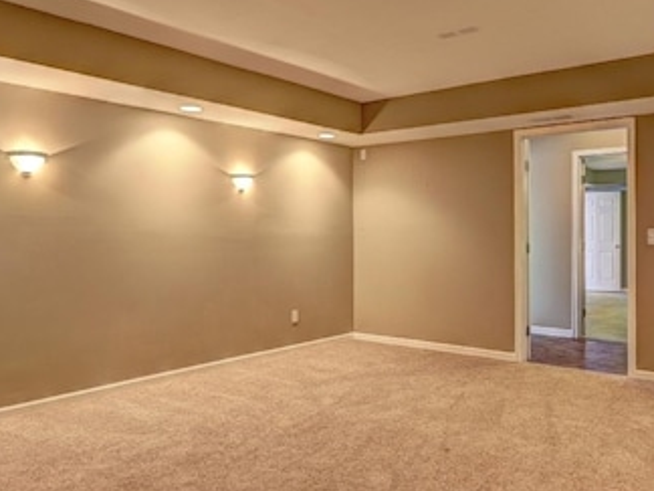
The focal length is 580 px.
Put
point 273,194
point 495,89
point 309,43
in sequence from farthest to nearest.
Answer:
1. point 273,194
2. point 495,89
3. point 309,43

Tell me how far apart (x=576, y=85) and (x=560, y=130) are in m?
0.65

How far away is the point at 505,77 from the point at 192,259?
10.4 ft

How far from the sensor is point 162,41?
4.18m

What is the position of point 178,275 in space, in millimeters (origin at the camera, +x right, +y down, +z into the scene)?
(-1247, 253, 5127)

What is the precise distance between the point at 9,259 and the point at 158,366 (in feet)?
4.79

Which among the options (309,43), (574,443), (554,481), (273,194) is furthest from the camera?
(273,194)

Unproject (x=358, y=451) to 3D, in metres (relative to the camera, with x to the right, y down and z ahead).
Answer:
(0.19, 1.16, 3.31)

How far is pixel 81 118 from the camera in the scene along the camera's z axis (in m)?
4.51

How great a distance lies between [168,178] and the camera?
5050 millimetres

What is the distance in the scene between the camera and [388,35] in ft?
12.6

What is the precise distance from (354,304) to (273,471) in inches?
148

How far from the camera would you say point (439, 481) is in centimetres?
286

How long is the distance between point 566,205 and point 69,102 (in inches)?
211

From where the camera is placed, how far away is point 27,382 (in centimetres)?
427

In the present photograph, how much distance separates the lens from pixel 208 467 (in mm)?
3159

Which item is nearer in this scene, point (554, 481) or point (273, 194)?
point (554, 481)

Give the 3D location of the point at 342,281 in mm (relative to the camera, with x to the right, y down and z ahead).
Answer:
(198, 407, 6626)

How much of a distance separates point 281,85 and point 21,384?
9.92ft

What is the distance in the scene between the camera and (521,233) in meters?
5.44

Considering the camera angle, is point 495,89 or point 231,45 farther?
point 495,89

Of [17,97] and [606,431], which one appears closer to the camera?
[606,431]

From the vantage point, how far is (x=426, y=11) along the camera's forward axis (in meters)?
3.40
